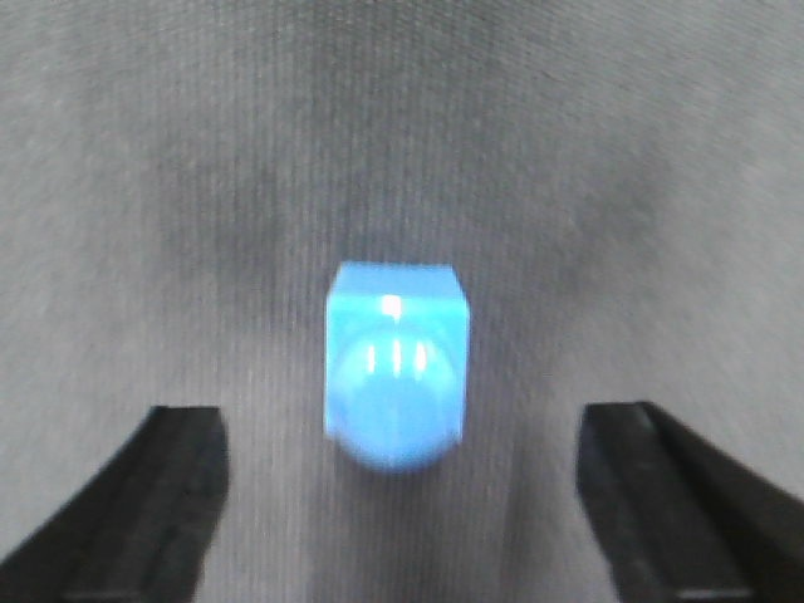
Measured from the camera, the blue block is 13.2 centimeters away.
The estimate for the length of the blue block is 5.2 centimeters.
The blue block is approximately 2.9 centimeters in width.
